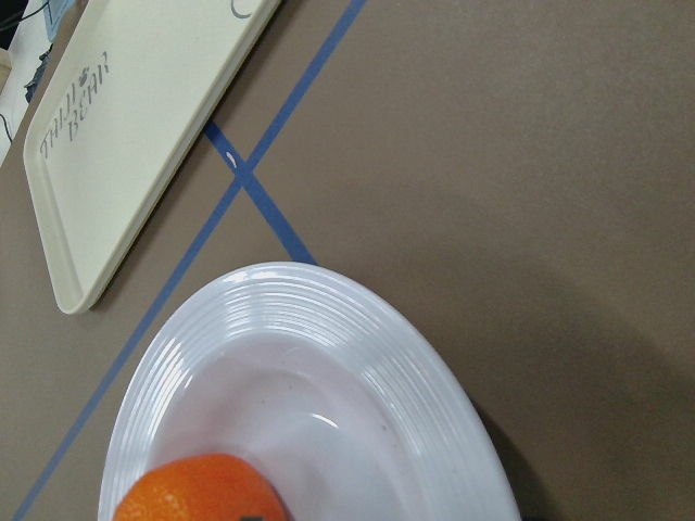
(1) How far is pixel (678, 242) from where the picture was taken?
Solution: roughly 147 mm
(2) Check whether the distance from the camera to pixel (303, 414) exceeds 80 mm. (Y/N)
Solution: Y
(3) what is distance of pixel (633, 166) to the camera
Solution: roughly 159 mm
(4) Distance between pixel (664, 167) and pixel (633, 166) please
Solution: roughly 8 mm
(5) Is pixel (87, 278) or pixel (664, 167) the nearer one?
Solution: pixel (664, 167)
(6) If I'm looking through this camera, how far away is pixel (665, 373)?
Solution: roughly 144 mm
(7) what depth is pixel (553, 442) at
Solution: roughly 159 mm
